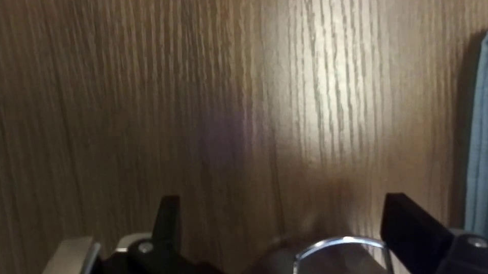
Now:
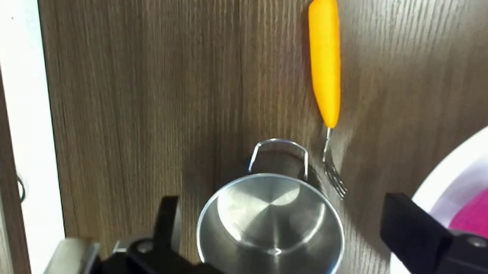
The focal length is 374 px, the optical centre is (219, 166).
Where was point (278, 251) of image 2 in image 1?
out of view
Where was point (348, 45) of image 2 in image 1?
out of view
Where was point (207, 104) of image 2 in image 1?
out of view
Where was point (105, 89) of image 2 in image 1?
out of view
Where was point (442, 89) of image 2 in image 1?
out of view
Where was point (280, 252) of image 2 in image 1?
out of view
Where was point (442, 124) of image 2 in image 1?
out of view
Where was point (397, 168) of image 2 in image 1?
out of view
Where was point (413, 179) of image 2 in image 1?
out of view
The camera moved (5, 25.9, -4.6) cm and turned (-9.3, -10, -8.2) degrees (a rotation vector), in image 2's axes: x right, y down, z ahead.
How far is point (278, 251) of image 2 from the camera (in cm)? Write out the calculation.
In image 1: out of view, so can't triangulate
Depth ≈ 31.6 cm
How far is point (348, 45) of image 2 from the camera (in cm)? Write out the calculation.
In image 1: out of view, so can't triangulate
Depth ≈ 26.0 cm
